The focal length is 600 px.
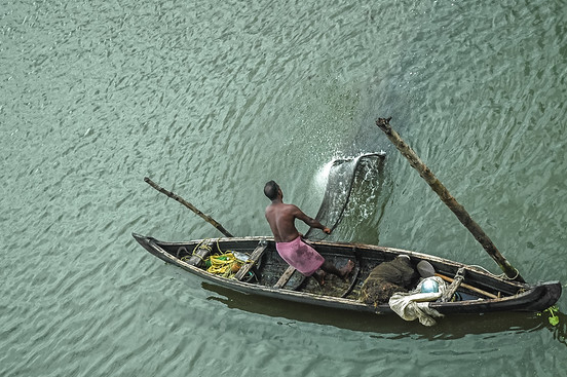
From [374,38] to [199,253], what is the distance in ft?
20.6

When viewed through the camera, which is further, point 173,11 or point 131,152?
point 173,11

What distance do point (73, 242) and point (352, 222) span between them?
20.2 feet

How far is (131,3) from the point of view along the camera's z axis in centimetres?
1821

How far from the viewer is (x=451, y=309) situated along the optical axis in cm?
810

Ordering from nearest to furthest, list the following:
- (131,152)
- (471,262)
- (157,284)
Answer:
1. (471,262)
2. (157,284)
3. (131,152)

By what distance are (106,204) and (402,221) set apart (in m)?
6.78

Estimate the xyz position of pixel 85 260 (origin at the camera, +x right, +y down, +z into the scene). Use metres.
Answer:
(-4.10, 1.49, 12.50)

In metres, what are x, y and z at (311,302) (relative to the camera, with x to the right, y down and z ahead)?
(0.44, 1.77, 9.38)

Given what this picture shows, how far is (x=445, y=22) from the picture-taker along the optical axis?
1294 centimetres

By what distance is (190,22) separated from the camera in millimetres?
16725

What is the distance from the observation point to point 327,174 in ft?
38.1

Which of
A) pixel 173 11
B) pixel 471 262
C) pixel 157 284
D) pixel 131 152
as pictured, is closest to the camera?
pixel 471 262

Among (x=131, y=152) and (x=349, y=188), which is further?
(x=131, y=152)

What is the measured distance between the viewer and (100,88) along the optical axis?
53.7 ft

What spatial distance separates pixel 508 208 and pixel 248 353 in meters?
4.75

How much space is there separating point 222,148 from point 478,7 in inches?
245

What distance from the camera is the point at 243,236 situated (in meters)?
11.5

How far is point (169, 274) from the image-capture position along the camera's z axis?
11.7 m

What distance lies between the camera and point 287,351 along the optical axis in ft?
30.9

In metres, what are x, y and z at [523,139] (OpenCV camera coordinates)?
(4.12, -0.85, 10.42)

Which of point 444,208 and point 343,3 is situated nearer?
point 444,208

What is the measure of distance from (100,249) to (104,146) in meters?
3.29
